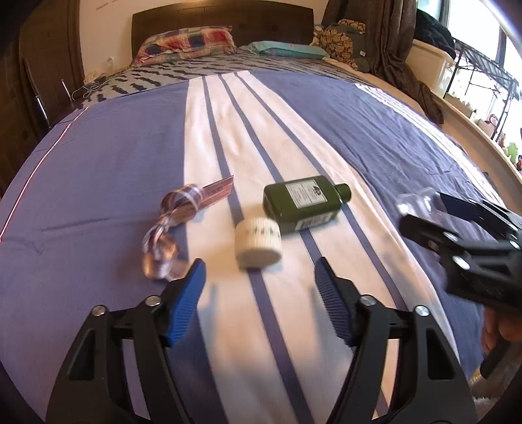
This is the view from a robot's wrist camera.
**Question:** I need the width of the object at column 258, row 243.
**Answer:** 3.2 cm or so.

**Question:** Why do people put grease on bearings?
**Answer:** Grease reduces friction and wear so the bearing turns smoothly and lasts longer.

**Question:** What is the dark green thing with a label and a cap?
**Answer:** A small bottle

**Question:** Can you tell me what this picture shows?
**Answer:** A black gripper reaches over a striped bedspread holding a few small objects, including a dark green bottle, a small pale rounded item and a twisted brownish strip, while another black gripper comes in from the right.

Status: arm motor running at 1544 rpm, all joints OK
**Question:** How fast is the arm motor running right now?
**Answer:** The arm motor is running at 1544 rpm.

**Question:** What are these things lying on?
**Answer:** They are lying on a bed with a blue and white striped cover.

